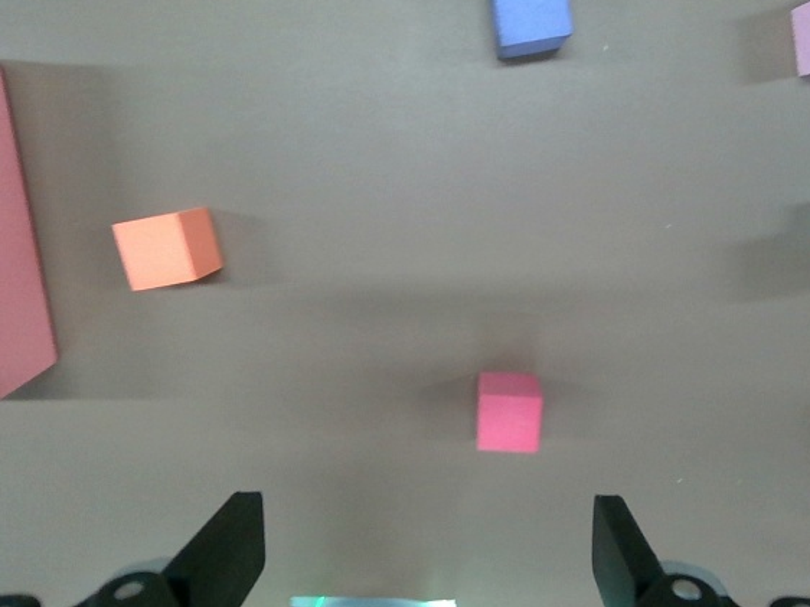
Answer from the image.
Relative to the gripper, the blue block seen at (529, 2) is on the right.
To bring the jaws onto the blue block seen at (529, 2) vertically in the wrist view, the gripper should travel two hundred seventy-three millimetres up.
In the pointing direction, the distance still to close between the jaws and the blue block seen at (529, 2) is three hundred ten millimetres.
